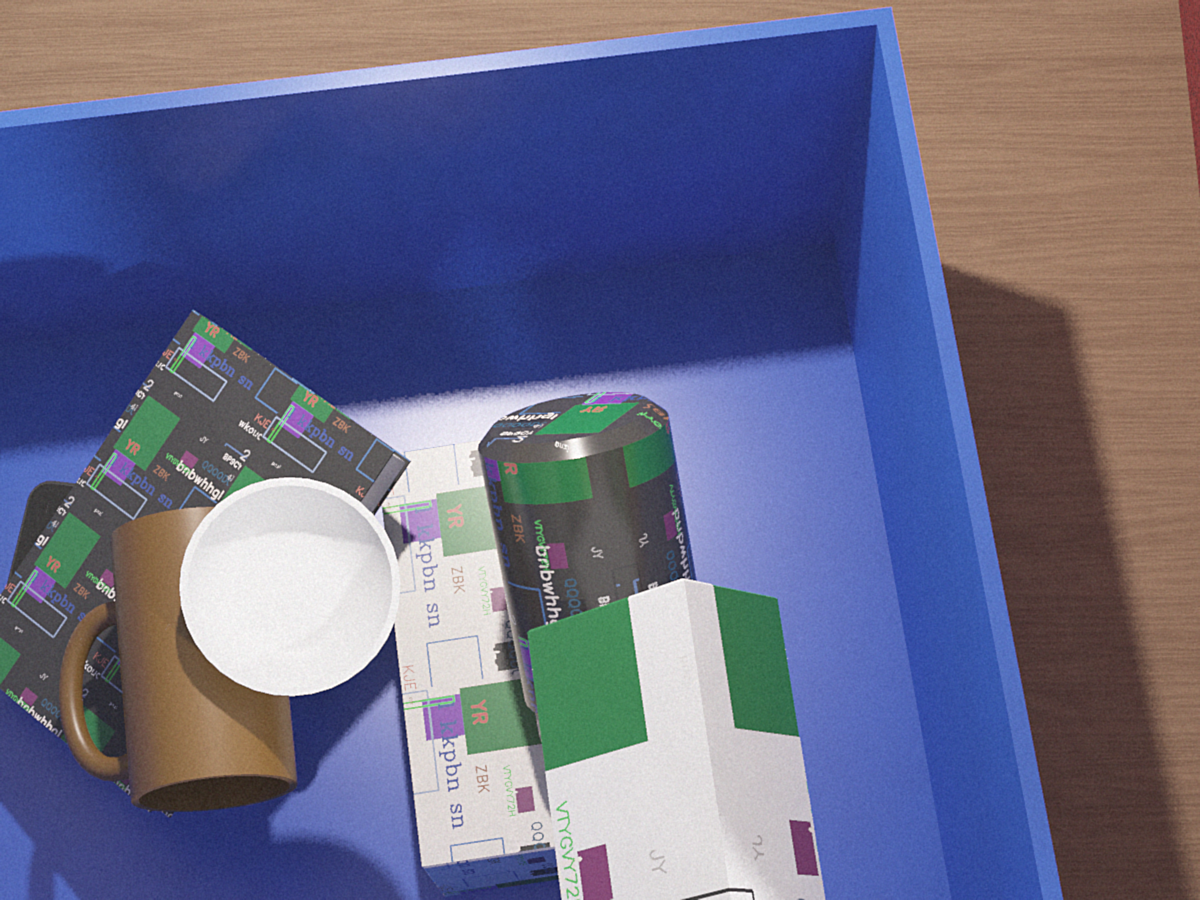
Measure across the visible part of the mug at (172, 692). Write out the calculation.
Actual size ≈ 12.6 cm
Endpoints: (143, 517), (192, 811)
Size in pixels = √((192 - 143)² + (811 - 517)²) = 298 px
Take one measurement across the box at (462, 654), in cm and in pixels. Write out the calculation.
Actual size ≈ 19.6 cm
Endpoints: (436, 447), (492, 888)
Size in pixels = √((492 - 436)² + (888 - 447)²) = 445 px
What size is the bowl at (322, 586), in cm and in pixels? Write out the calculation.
Actual size ≈ 8.7 cm
Endpoints: (180, 586), (399, 586)
Size in pixels = 399 - 180 = 219 px
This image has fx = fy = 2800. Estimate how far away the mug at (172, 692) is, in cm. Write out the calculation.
Distance from the camera = focal length · actual size / size in pixels = 2800 · 12.6 / 298 = 118.4 cm
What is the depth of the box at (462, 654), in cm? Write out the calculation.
Distance from the camera = focal length · actual size / size in pixels = 2800 · 19.6 / 445 = 123.3 cm
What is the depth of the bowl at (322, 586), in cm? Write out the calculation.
Distance from the camera = focal length · actual size / size in pixels = 2800 · 8.7 / 219 = 111.2 cm
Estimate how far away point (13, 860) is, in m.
1.252
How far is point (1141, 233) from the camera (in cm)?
136.3
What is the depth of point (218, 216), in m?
1.240
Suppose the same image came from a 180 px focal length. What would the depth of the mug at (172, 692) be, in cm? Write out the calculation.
Distance from the camera = focal length · actual size / size in pixels = 180 · 12.6 / 298 = 7.6 cm
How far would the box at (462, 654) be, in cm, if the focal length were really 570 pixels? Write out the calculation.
Distance from the camera = focal length · actual size / size in pixels = 570 · 19.6 / 445 = 25.1 cm
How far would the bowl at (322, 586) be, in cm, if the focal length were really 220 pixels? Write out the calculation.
Distance from the camera = focal length · actual size / size in pixels = 220 · 8.7 / 219 = 8.7 cm
